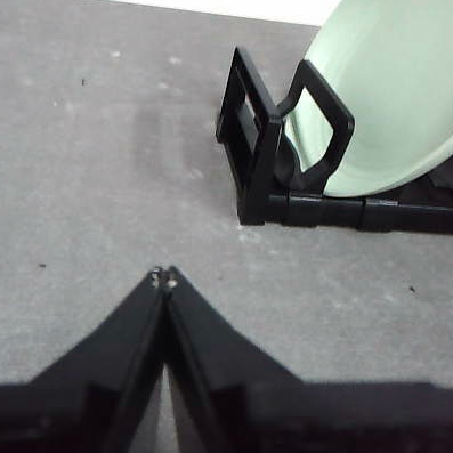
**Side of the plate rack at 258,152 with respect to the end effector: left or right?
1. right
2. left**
1.

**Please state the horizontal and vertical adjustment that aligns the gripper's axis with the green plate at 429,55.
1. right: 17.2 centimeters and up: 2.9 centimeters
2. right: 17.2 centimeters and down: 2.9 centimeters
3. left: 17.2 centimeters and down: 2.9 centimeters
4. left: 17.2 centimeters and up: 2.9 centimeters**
1.

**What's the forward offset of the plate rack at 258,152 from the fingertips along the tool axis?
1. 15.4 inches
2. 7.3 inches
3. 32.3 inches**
2.

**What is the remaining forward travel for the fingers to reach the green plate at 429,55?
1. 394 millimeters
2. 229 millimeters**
2.

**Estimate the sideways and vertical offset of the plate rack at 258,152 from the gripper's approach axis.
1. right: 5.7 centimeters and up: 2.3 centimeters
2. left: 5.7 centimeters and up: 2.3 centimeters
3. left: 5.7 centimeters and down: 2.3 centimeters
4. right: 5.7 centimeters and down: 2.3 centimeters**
4.

